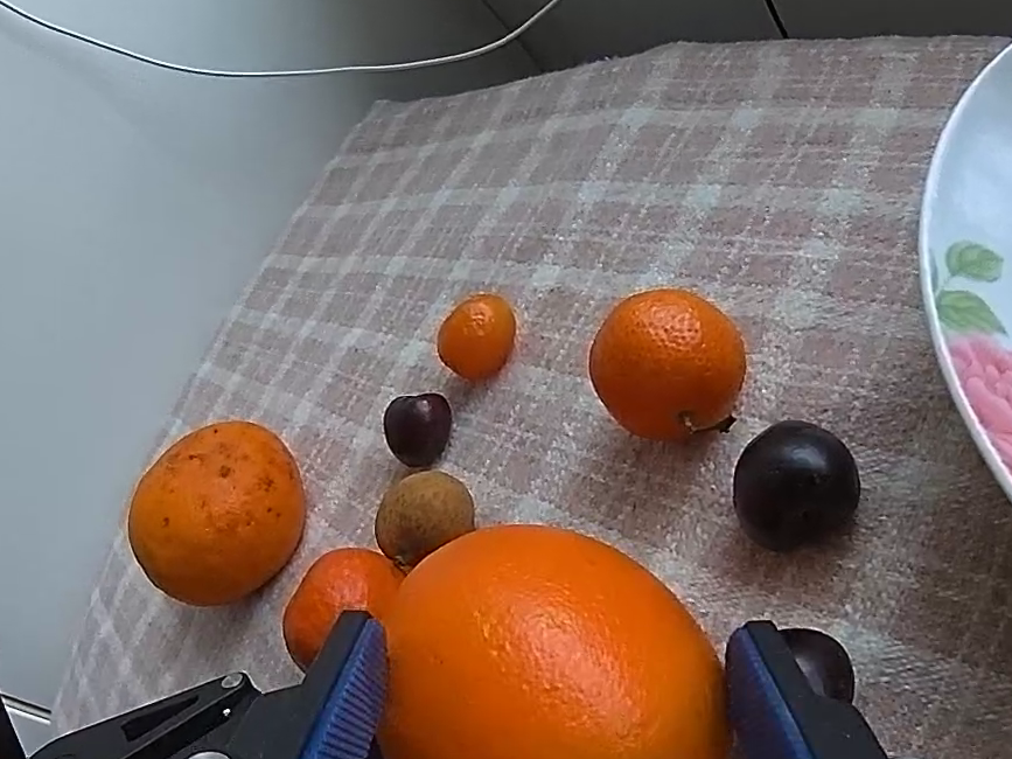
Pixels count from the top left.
To grasp the kumquat located at (x=474, y=335), the gripper must open about 25 mm.
A string stretched from the big orange located at (x=545, y=700) to the kumquat located at (x=474, y=335) would measure 147 mm.
From the camera's viewpoint, the closer of the big orange located at (x=545, y=700) and the kumquat located at (x=474, y=335) is the big orange.
